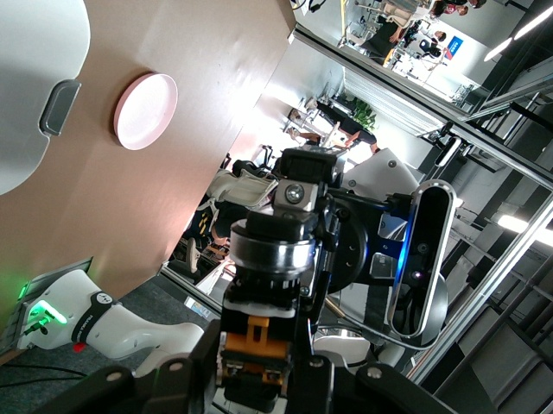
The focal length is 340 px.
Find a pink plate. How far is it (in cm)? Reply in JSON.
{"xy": [147, 107], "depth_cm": 75.3}
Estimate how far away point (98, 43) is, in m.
0.546
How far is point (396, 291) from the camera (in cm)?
21.4
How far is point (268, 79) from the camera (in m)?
1.405
